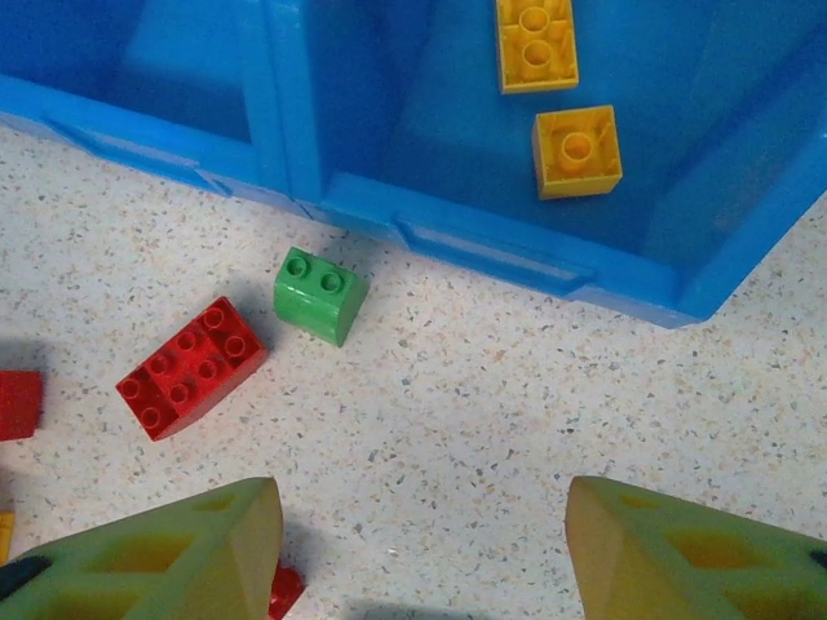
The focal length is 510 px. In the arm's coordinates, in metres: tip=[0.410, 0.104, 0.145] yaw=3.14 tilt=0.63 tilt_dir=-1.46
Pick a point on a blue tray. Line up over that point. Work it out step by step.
Blue tray: at (357, 115)
Where the gripper would land: (447, 444)
Offset right in the image ≈ -0.029 m
Offset up in the image ≈ 0.126 m
Image right, in the arm's axes = (cos(yaw), sin(yaw)) = (cos(3.14), sin(3.14)) = (-1.000, 0.002)
Image up, in the arm's axes = (-sin(yaw), cos(yaw)) = (-0.002, -1.000)
Move = offset right × image right + offset up × image up = -0.029 × (-1.000, 0.002) + 0.126 × (-0.002, -1.000) = (0.029, -0.126) m
Goal = tip + move = (0.410, 0.104) + (0.029, -0.126) = (0.439, -0.022) m
Distance to move = √(0.029² + (-0.126)²) = 0.129 m
Lined up before the move (within 0.02 m)? 0.129 ≥ 0.02, so no
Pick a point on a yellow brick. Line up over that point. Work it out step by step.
Yellow brick: at (575, 145)
Where the gripper would land: (447, 444)
Offset right in the image ≈ 0.059 m
Offset up in the image ≈ 0.125 m
Image right, in the arm's axes = (cos(yaw), sin(yaw)) = (cos(3.14), sin(3.14)) = (-1.000, 0.002)
Image up, in the arm's axes = (-sin(yaw), cos(yaw)) = (-0.002, -1.000)
Move = offset right × image right + offset up × image up = 0.059 × (-1.000, 0.002) + 0.125 × (-0.002, -1.000) = (-0.059, -0.125) m
Goal = tip + move = (0.410, 0.104) + (-0.059, -0.125) = (0.351, -0.021) m
Distance to move = √((-0.059)² + (-0.125)²) = 0.138 m
Lined up before the move (within 0.02 m)? 0.138 ≥ 0.02, so no
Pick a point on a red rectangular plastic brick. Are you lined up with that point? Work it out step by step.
Red rectangular plastic brick: at (216, 351)
Where the gripper would land: (447, 444)
Offset right in the image ≈ -0.099 m
Offset up in the image ≈ 0.041 m
Image right, in the arm's axes = (cos(yaw), sin(yaw)) = (cos(3.14), sin(3.14)) = (-1.000, 0.002)
Image up, in the arm's axes = (-sin(yaw), cos(yaw)) = (-0.002, -1.000)
Move = offset right × image right + offset up × image up = -0.099 × (-1.000, 0.002) + 0.041 × (-0.002, -1.000) = (0.099, -0.041) m
Goal = tip + move = (0.410, 0.104) + (0.099, -0.041) = (0.509, 0.063) m
Distance to move = √(0.099² + (-0.041)²) = 0.107 m
Lined up (within 0.02 m)? 0.107 ≥ 0.02, so no
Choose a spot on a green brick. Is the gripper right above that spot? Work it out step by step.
Green brick: at (317, 296)
Where the gripper would land: (447, 444)
Offset right in the image ≈ -0.051 m
Offset up in the image ≈ 0.061 m
Image right, in the arm's axes = (cos(yaw), sin(yaw)) = (cos(3.14), sin(3.14)) = (-1.000, 0.002)
Image up, in the arm's axes = (-sin(yaw), cos(yaw)) = (-0.002, -1.000)
Move = offset right × image right + offset up × image up = -0.051 × (-1.000, 0.002) + 0.061 × (-0.002, -1.000) = (0.051, -0.061) m
Goal = tip + move = (0.410, 0.104) + (0.051, -0.061) = (0.461, 0.043) m
Distance to move = √(0.051² + (-0.061)²) = 0.080 m
Lined up (within 0.02 m)? 0.080 ≥ 0.02, so no
